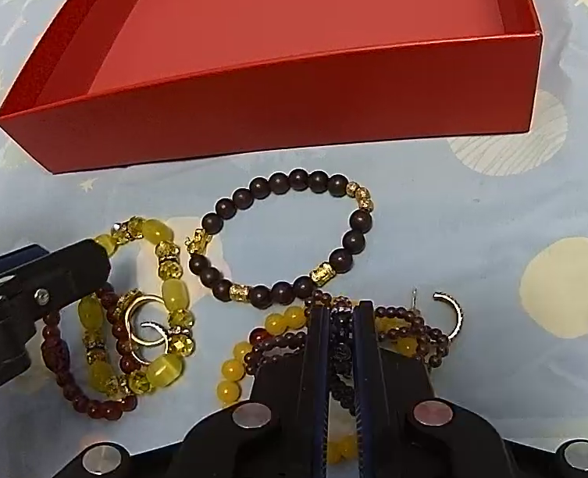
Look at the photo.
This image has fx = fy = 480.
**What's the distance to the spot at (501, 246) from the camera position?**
15.0 centimeters

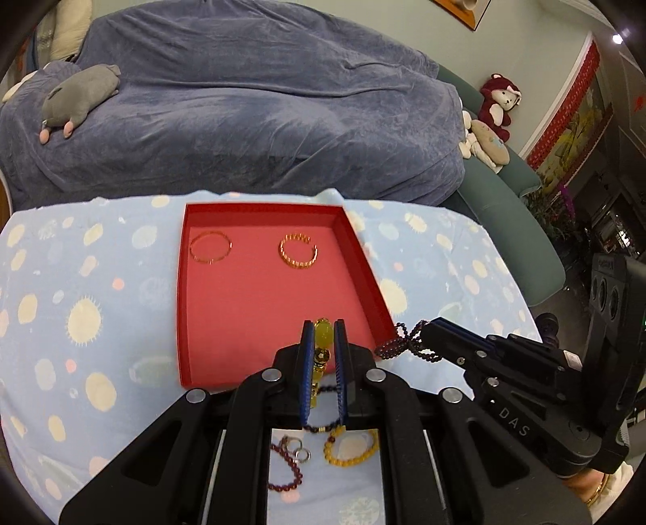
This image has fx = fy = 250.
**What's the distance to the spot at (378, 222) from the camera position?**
48.0 centimeters

